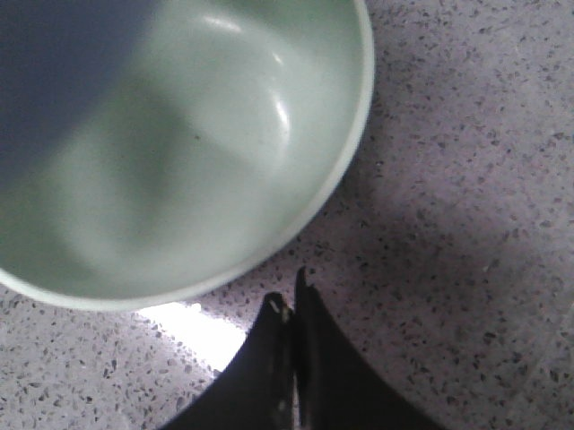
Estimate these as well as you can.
From the lens, point (387, 33) is about 0.183 meters away.
From point (230, 17) to point (282, 270) it is 0.110 meters.
Of the two, point (322, 348) and point (84, 382), the farther is point (84, 382).
The distance between the lens and point (161, 64) is 0.187 meters.
The Euclidean distance from point (322, 348) to point (84, 382) measures 0.114 meters.
